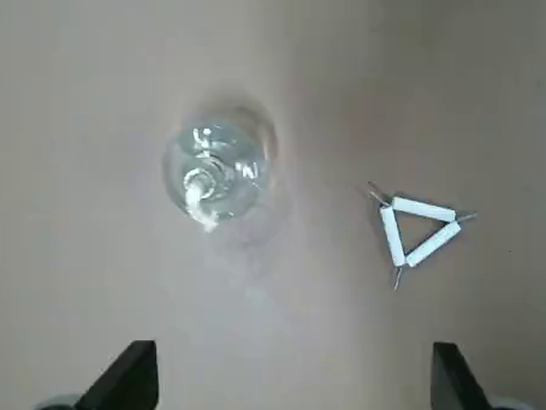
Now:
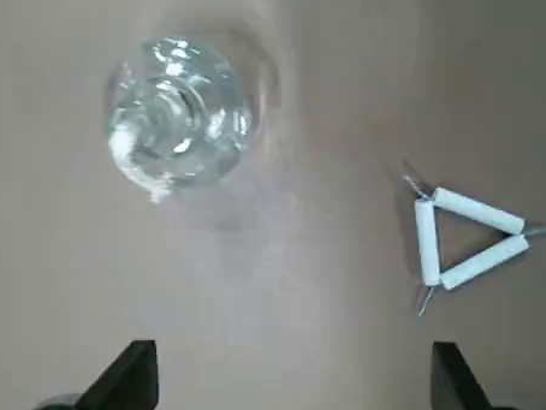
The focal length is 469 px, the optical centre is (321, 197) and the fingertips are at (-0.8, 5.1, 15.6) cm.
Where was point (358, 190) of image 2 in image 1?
[340, 207]
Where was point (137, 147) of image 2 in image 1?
[202, 197]
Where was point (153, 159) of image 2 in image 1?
[206, 203]
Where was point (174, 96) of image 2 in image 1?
[215, 161]
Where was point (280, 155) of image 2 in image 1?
[283, 191]
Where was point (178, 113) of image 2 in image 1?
[219, 171]
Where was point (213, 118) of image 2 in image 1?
[240, 171]
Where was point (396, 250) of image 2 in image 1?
[371, 245]
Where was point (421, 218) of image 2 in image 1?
[386, 219]
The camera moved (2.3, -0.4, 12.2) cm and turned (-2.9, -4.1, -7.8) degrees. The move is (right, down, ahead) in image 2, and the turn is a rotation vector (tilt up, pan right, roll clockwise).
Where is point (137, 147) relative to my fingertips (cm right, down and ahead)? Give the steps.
Match in image 1: (202, 197)
Lens distortion: small
Without the rotation = (202, 197) rotated by (2.9, 4.1, 7.8) degrees = (240, 160)
Parallax in x = 240 - 137 = 103 px
Pixels from centre = 240 - 321 = -81 px
Depth = (focal length * move right - pixels from centre * move ahead) / parallax = (469 * 2.3 - (-81) * 12.2) / 103 = (1078.7 - (-988.2)) / 103 = 2066.9 / 103 = 20.1 cm
Right of the camera = (x - centre x) * depth / focal length = (137 - 321) * 20.1 / 469 = -7.9 cm
Down from the camera = (y - centre y) * depth / focal length = (147 - 197) * 20.1 / 469 = -2.1 cm
From the fingertips = (right, down, depth) - fingertips = (-7.9, -2.1, 20.1) - (-0.8, 5.1, 15.6) = (-7.1, -7.2, 4.5) cm
Would closing now pinch that exact spot? no
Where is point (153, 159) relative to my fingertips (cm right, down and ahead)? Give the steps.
Match in image 1: (206, 203)
Lens distortion: small
Without the rotation = (206, 203) rotated by (2.9, 4.1, 7.8) degrees = (243, 166)
Parallax in x = 243 - 153 = 90 px
Pixels from centre = 243 - 321 = -78 px
Depth = (focal length * move right - pixels from centre * move ahead) / parallax = (469 * 2.3 - (-78) * 12.2) / 90 = (1078.7 - (-951.6)) / 90 = 2030.3 / 90 = 22.6 cm
Right of the camera = (x - centre x) * depth / focal length = (153 - 321) * 22.6 / 469 = -8.1 cm
Down from the camera = (y - centre y) * depth / focal length = (159 - 197) * 22.6 / 469 = -1.8 cm
From the fingertips = (right, down, depth) - fingertips = (-8.1, -1.8, 22.6) - (-0.8, 5.1, 15.6) = (-7.3, -6.9, 7.0) cm
Would closing now pinch that exact spot? no
